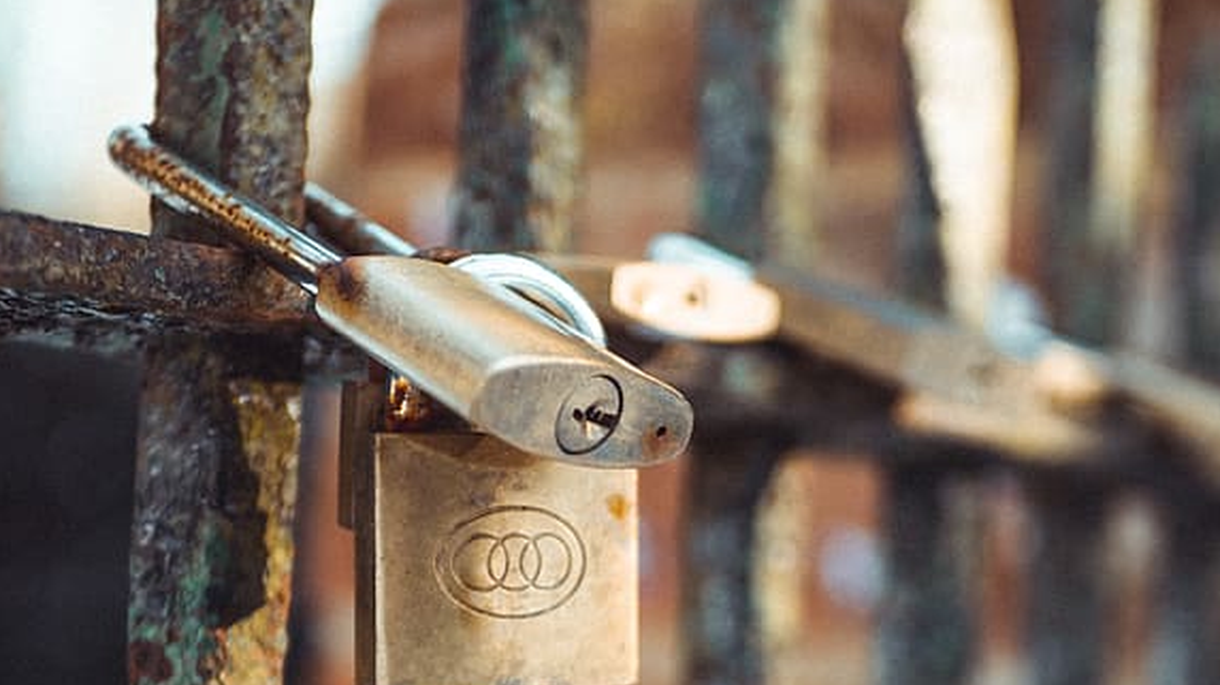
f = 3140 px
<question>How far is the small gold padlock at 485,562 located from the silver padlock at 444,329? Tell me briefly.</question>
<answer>Close to 41 mm.</answer>
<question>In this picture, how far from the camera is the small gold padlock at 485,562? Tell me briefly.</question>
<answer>Maybe 365 mm.</answer>
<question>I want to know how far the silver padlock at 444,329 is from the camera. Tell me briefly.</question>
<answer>About 332 mm from the camera.</answer>
